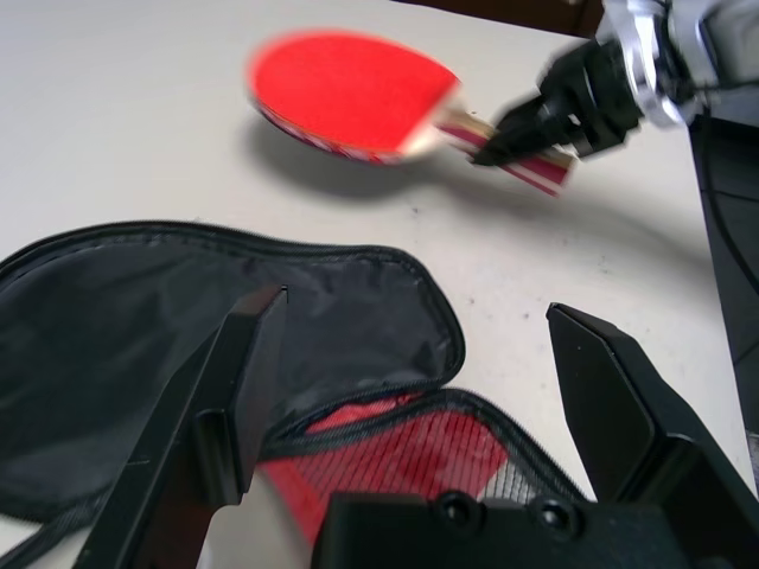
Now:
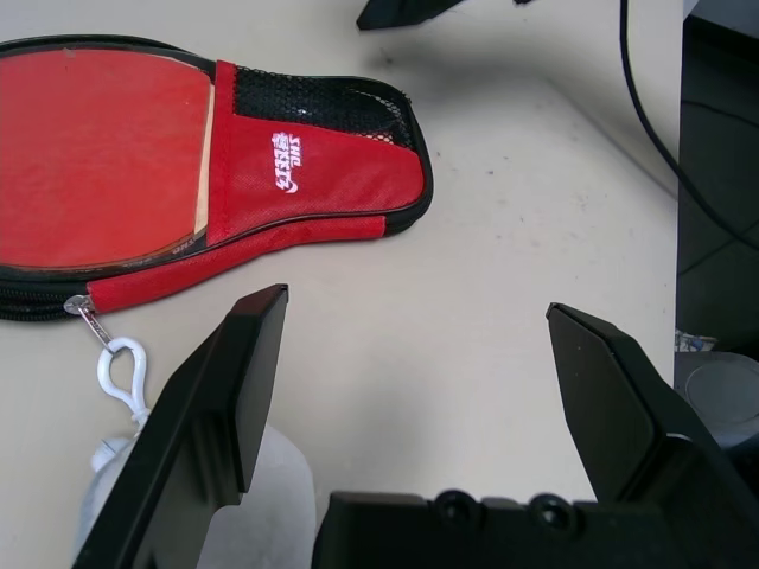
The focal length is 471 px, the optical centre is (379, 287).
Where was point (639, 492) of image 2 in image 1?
on the gripper
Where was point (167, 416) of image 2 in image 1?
on the gripper
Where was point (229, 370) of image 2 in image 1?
on the gripper
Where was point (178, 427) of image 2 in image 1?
on the gripper
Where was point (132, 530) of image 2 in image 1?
on the gripper
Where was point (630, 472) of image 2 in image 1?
on the gripper
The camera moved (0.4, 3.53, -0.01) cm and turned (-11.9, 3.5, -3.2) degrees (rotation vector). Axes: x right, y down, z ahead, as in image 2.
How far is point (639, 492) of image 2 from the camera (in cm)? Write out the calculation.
In image 1: it moves with the camera, so can't triangulate
Depth ≈ 8.4 cm
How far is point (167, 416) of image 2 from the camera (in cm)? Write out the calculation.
In image 1: it moves with the camera, so can't triangulate
Depth ≈ 7.6 cm
